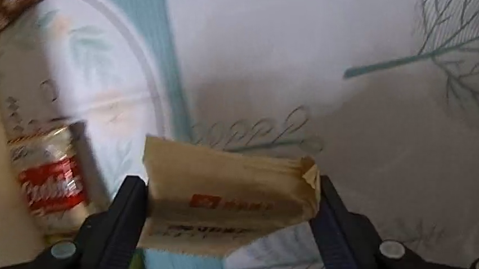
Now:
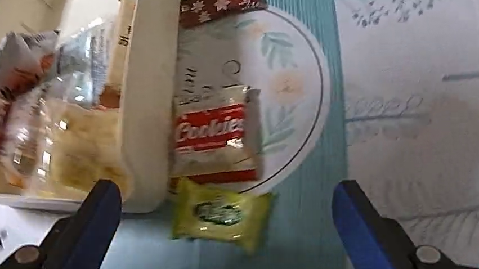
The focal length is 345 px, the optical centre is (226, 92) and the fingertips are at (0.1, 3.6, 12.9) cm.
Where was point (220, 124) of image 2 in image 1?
[55, 183]
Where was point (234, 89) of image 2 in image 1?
[55, 132]
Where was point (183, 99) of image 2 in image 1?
[15, 149]
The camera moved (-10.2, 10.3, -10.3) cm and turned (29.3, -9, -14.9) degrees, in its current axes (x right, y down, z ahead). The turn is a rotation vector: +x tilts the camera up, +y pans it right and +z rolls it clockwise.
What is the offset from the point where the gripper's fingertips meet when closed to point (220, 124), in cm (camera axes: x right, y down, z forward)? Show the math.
Match in image 1: (55, 183)
Lens distortion: large, but it has little effect on this depth
Corrected for the turn = (55, 183) rotated by (-29.3, 9, 14.9) degrees = (36, 346)
Shift in y = 346 - 124 = 222 px
Pixels from centre = 346 - 92 = 254 px
Depth = (focal length * move down - pixels from centre * move ahead) / shift = (345 * 10.3 - 254 * (-10.3)) / 222 = (3553.5 - (-2616.2)) / 222 = 6169.7 / 222 = 27.8 cm
Right of the camera = (x - centre x) * depth / focal length = (220 - 226) * 27.8 / 345 = -0.5 cm
Down from the camera = (y - centre y) * depth / focal length = (124 - 92) * 27.8 / 345 = 2.6 cm
From the fingertips = (right, down, depth) - fingertips = (-0.5, 2.6, 27.8) - (0.1, 3.6, 12.9) = (-0.6, -1.0, 14.9) cm
If I closed now, would that point be between the fingertips? no
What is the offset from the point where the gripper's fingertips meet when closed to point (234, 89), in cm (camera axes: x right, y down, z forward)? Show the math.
Match in image 1: (55, 132)
Lens distortion: large, but it has little effect on this depth
Corrected for the turn = (55, 132) rotated by (-29.3, 9, 14.9) degrees = (66, 280)
Shift in y = 280 - 89 = 191 px
Pixels from centre = 280 - 92 = 188 px
Depth = (focal length * move down - pixels from centre * move ahead) / shift = (345 * 10.3 - 188 * (-10.3)) / 191 = (3553.5 - (-1936.4)) / 191 = 5489.9 / 191 = 28.7 cm
Right of the camera = (x - centre x) * depth / focal length = (234 - 226) * 28.7 / 345 = 0.7 cm
Down from the camera = (y - centre y) * depth / focal length = (89 - 92) * 28.7 / 345 = -0.2 cm
From the fingertips = (right, down, depth) - fingertips = (0.7, -0.2, 28.7) - (0.1, 3.6, 12.9) = (0.6, -3.8, 15.8) cm
If I closed now, would that point be between the fingertips? no
